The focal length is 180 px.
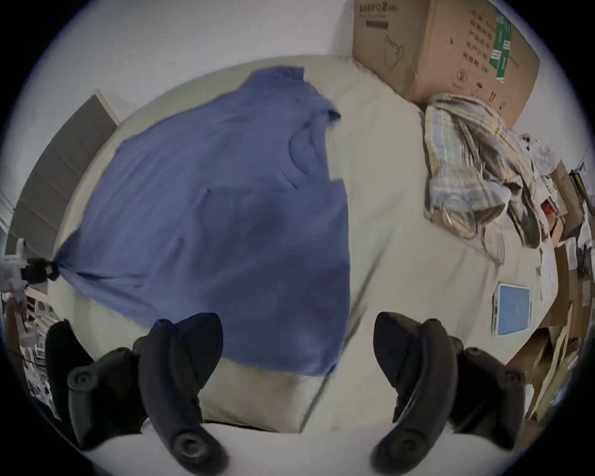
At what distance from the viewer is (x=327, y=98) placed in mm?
282

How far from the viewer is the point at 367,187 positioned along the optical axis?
19.3 cm

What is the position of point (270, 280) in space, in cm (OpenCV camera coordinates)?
(-2.5, 3.8, 15.6)

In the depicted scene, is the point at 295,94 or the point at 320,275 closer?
the point at 320,275

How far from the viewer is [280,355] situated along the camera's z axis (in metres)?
0.127

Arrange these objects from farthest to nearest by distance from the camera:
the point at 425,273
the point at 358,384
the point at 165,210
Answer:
the point at 165,210, the point at 425,273, the point at 358,384

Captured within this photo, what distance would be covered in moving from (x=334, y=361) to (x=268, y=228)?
0.451ft

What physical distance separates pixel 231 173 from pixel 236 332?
188 millimetres

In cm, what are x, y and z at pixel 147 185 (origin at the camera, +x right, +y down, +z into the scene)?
(-25.0, -8.8, 21.5)

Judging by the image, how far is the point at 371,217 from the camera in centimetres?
17.7

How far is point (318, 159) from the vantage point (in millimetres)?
211

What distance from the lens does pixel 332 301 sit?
16.8 centimetres

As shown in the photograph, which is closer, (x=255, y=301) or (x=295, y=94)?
(x=255, y=301)

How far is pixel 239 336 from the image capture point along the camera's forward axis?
0.135 meters

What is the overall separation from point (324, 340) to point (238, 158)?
241mm

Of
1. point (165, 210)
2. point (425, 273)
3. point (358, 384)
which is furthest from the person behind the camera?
point (165, 210)

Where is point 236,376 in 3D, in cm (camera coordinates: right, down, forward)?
(-5.5, 12.5, 12.1)

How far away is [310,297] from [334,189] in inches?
4.83

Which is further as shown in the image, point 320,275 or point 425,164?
point 425,164

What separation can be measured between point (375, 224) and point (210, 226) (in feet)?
0.590

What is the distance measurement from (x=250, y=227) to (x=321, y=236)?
0.072 meters

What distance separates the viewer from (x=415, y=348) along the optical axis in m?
0.062

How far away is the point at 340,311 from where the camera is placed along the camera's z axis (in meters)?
0.151
